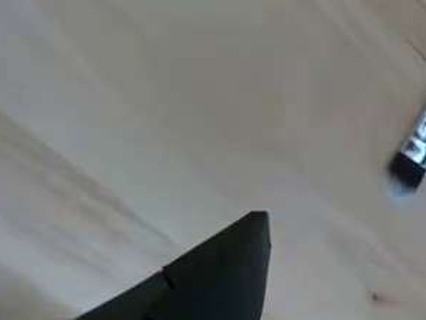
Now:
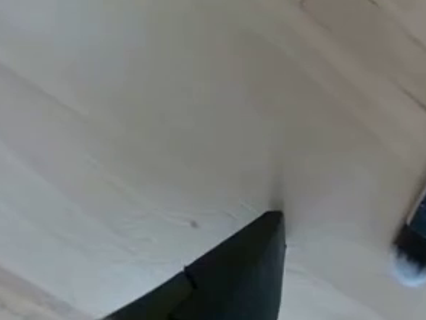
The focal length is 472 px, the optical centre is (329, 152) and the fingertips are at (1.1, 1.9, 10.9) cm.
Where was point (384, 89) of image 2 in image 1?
[392, 38]
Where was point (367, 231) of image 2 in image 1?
[364, 157]
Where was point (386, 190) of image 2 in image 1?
[383, 122]
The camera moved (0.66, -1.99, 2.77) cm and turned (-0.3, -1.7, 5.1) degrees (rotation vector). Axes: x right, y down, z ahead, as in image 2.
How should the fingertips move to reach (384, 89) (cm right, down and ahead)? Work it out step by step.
In image 1: (392, 38)
Lens distortion: small
Without the rotation = (392, 38) rotated by (0.3, 1.7, -5.1) degrees = (396, 29)
Shift in y = 29 − 89 = -60 px
Pixels from centre = 29 − 152 = -123 px
Depth = (focal length × move down − pixels from centre × move ahead) ÷ shift = (472 × (-1.99) − (-123) × 2.77) ÷ (-60) = (-939.28 − (-340.71)) ÷ (-60) = -598.57 ÷ (-60) = 10.0 cm
Right of the camera = (x − centre x) × depth ÷ focal length = (384 − 329) × 10.0 ÷ 472 = 1.2 cm
Down from the camera = (y − centre y) × depth ÷ focal length = (89 − 152) × 10.0 ÷ 472 = -1.3 cm
Offset = (right, down, depth) − fingertips = (1.2, -1.3, 10.0) − (1.1, 1.9, 10.9) = (0.1, -3.2, -0.9) cm
Would closing now pinch that exact spot? no
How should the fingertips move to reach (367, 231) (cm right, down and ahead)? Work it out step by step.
In image 1: (364, 157)
Lens distortion: small
Without the rotation = (364, 157) rotated by (0.3, 1.7, -5.1) degrees = (378, 151)
Shift in y = 151 − 231 = -80 px
Pixels from centre = 151 − 152 = -1 px
Depth = (focal length × move down − pixels from centre × move ahead) ÷ shift = (472 × (-1.99) − (-1) × 2.77) ÷ (-80) = (-939.28 − (-2.77)) ÷ (-80) = -936.51 ÷ (-80) = 11.7 cm
Right of the camera = (x − centre x) × depth ÷ focal length = (367 − 329) × 11.7 ÷ 472 = 0.9 cm
Down from the camera = (y − centre y) × depth ÷ focal length = (231 − 152) × 11.7 ÷ 472 = 2.0 cm
Offset = (right, down, depth) − fingertips = (0.9, 2.0, 11.7) − (1.1, 1.9, 10.9) = (-0.2, 0.1, 0.8) cm
Would closing now pinch that exact spot? maybe
